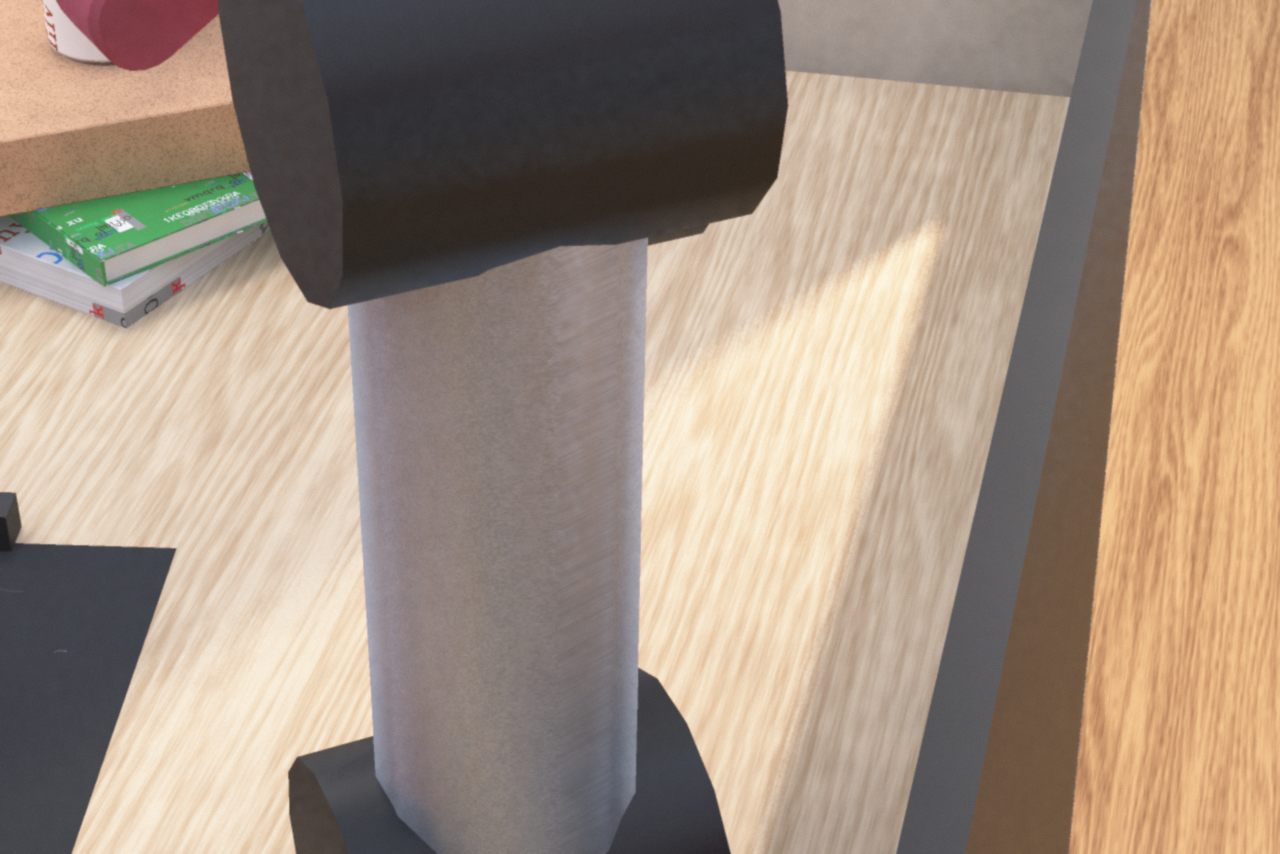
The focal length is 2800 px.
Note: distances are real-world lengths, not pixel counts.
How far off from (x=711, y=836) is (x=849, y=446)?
1.347 feet

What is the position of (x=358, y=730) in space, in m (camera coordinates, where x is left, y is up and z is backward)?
(0.109, -0.117, -1.081)

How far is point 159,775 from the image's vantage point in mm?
1061

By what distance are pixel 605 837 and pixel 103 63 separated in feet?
2.202

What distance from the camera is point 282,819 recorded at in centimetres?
104.0

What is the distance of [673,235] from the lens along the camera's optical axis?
895mm

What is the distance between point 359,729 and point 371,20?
496mm

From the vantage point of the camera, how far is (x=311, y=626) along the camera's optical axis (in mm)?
1135

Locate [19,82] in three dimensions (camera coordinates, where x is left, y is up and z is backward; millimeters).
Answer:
(302, 168, -1367)

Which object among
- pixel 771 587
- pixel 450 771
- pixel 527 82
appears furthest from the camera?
pixel 771 587

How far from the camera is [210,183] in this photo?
53.64 inches

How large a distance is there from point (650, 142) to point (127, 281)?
0.696 meters

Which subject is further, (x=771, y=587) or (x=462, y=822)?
(x=771, y=587)

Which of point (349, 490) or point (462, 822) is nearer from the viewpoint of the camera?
point (462, 822)

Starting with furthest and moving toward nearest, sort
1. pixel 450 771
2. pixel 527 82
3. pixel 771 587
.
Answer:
1. pixel 771 587
2. pixel 450 771
3. pixel 527 82

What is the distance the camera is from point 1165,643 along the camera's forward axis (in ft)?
7.598

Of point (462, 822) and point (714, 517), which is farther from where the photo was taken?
point (714, 517)

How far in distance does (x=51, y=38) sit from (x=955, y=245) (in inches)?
18.00

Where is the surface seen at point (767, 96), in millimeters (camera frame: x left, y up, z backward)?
(-30, 79, -669)

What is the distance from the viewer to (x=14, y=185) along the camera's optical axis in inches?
52.44

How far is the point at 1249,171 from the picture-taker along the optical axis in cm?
296.8

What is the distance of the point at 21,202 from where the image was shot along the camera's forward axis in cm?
133.8

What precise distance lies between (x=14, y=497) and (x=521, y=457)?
1.681ft
